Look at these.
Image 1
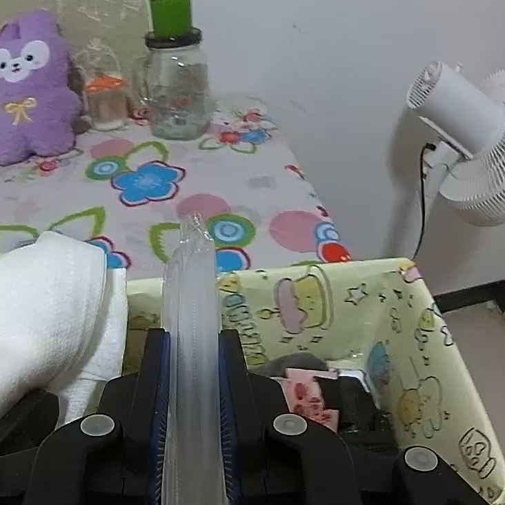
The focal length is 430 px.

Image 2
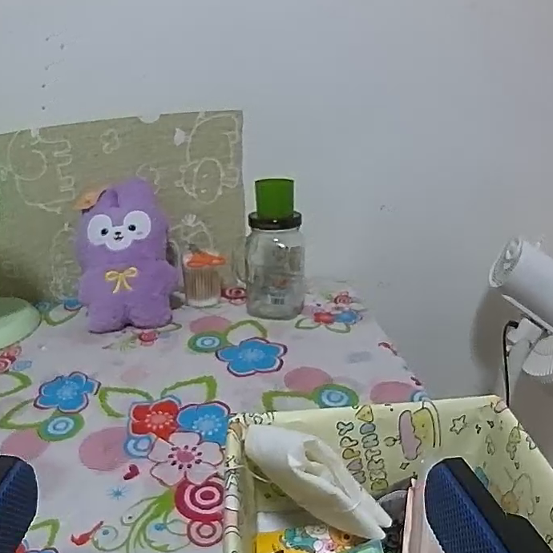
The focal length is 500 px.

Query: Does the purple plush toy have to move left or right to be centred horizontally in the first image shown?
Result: Right.
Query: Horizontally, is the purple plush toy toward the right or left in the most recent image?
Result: Left.
